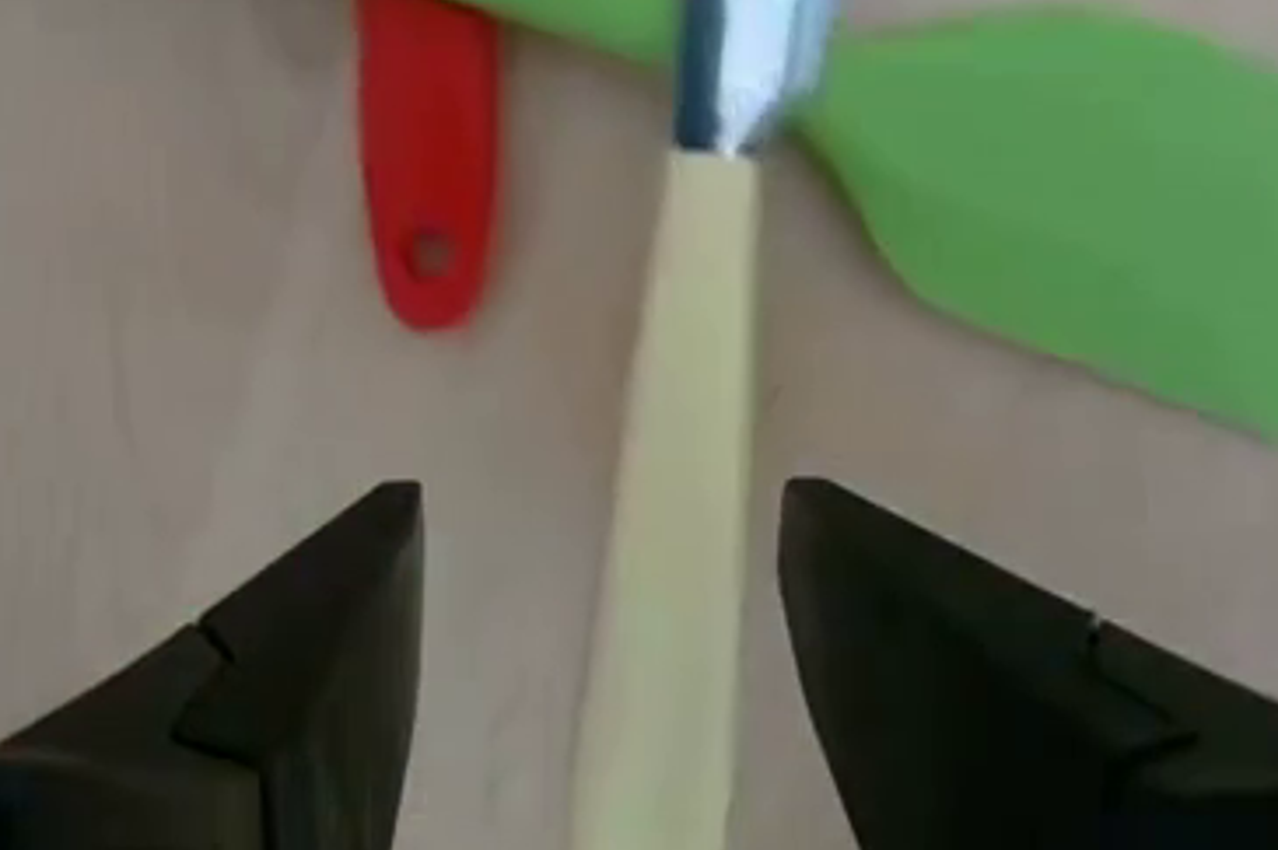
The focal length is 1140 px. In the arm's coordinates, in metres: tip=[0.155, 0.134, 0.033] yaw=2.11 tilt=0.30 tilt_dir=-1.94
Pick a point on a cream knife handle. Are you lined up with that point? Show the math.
Cream knife handle: at (667, 624)
Where the gripper would land: (631, 435)
Offset right in the picture ≈ 0.005 m
Offset up in the picture ≈ -0.026 m
Picture right, in the arm's axes = (cos(yaw), sin(yaw)) = (cos(2.11), sin(2.11)) = (-0.513, 0.858)
Picture up, in the arm's axes = (-sin(yaw), cos(yaw)) = (-0.858, -0.513)
Move = offset right × picture right + offset up × picture up = 0.005 × (-0.513, 0.858) + (-0.026) × (-0.858, -0.513) = (0.020, 0.018) m
Goal = tip + move = (0.155, 0.134) + (0.020, 0.018) = (0.175, 0.152) m
Distance to move = √(0.020² + 0.018²) = 0.027 m
Lined up (within 0.02 m)? 0.027 ≥ 0.02, so no
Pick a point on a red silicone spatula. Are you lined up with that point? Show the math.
Red silicone spatula: at (425, 40)
Where the gripper would land: (631, 435)
Offset right in the picture ≈ -0.025 m
Offset up in the picture ≈ 0.051 m
Picture right, in the arm's axes = (cos(yaw), sin(yaw)) = (cos(2.11), sin(2.11)) = (-0.513, 0.858)
Picture up, in the arm's axes = (-sin(yaw), cos(yaw)) = (-0.858, -0.513)
Move = offset right × picture right + offset up × picture up = -0.025 × (-0.513, 0.858) + 0.051 × (-0.858, -0.513) = (-0.031, -0.048) m
Goal = tip + move = (0.155, 0.134) + (-0.031, -0.048) = (0.124, 0.086) m
Distance to move = √((-0.031)² + (-0.048)²) = 0.057 m
Lined up (within 0.02 m)? 0.057 ≥ 0.02, so no
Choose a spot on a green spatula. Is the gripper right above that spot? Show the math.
Green spatula: at (1132, 204)
Where the gripper would land: (631, 435)
Offset right in the picture ≈ 0.061 m
Offset up in the picture ≈ 0.031 m
Picture right, in the arm's axes = (cos(yaw), sin(yaw)) = (cos(2.11), sin(2.11)) = (-0.513, 0.858)
Picture up, in the arm's axes = (-sin(yaw), cos(yaw)) = (-0.858, -0.513)
Move = offset right × picture right + offset up × picture up = 0.061 × (-0.513, 0.858) + 0.031 × (-0.858, -0.513) = (-0.058, 0.036) m
Goal = tip + move = (0.155, 0.134) + (-0.058, 0.036) = (0.097, 0.170) m
Distance to move = √((-0.058)² + 0.036²) = 0.068 m
Lined up (within 0.02 m)? 0.068 ≥ 0.02, so no
